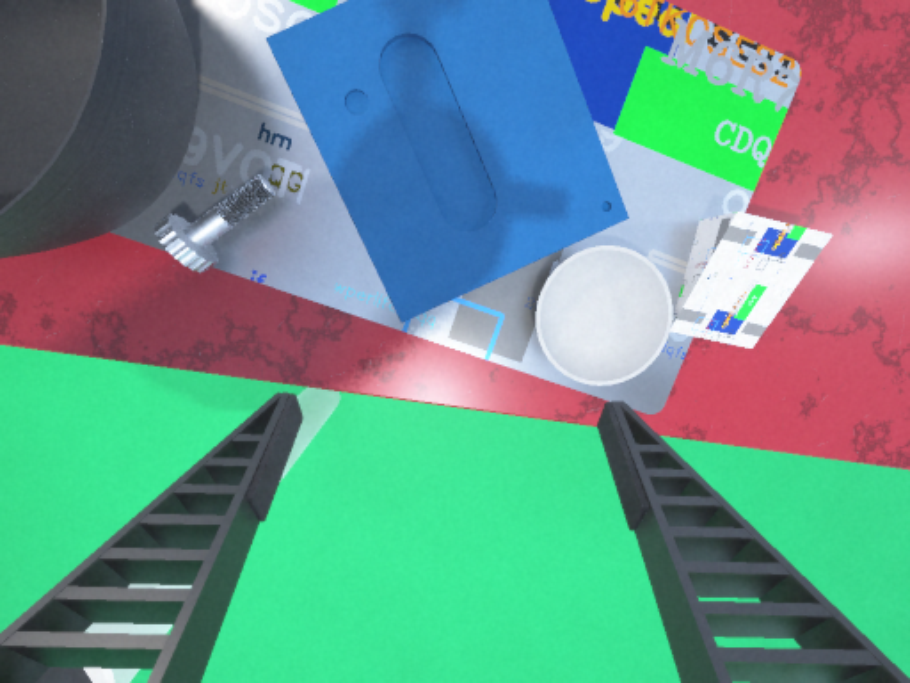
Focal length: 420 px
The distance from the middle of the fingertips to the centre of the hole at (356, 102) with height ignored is 15.9 cm.
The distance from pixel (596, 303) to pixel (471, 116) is 15.7 cm.
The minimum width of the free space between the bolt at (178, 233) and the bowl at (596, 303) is 18.7 cm.
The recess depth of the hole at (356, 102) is 0.3 cm.
